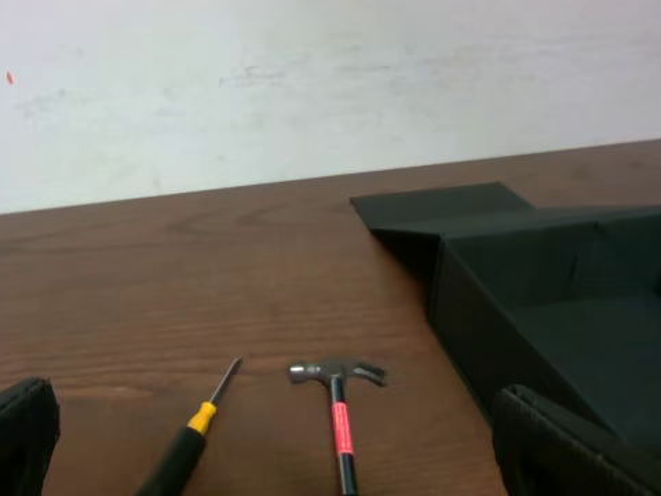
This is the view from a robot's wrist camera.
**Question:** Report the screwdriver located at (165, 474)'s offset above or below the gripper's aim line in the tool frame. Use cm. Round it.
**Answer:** 15 down

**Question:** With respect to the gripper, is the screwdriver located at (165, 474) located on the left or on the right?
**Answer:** left

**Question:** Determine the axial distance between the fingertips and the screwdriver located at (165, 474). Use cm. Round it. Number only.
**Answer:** 10

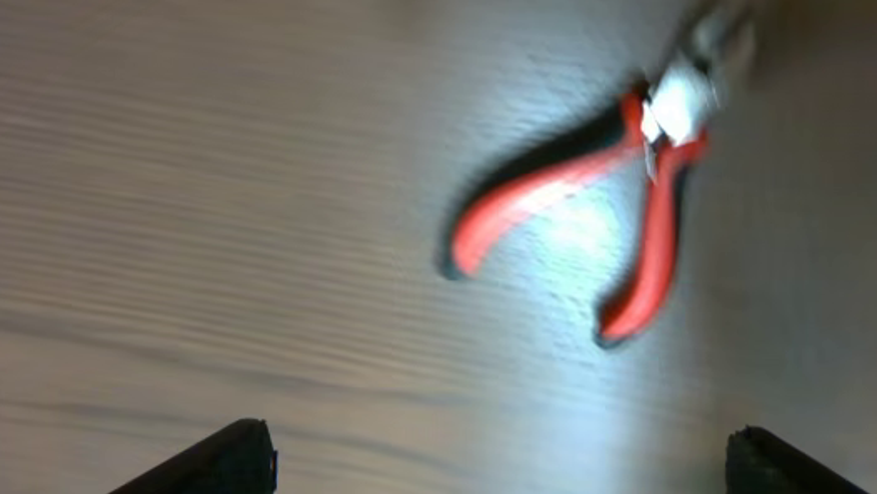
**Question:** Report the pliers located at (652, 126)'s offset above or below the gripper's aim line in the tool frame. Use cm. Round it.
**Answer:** 4 up

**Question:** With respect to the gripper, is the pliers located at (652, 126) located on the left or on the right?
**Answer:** right

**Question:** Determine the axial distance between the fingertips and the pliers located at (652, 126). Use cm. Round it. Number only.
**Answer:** 7

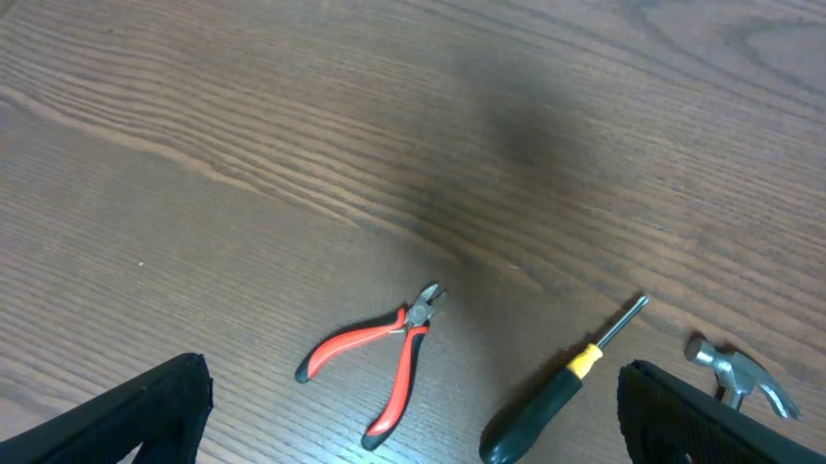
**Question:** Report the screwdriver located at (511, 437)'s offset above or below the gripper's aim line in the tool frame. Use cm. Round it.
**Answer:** 15 down

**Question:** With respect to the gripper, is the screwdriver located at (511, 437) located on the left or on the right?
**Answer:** right

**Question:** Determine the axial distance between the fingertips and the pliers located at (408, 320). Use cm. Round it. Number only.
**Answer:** 15

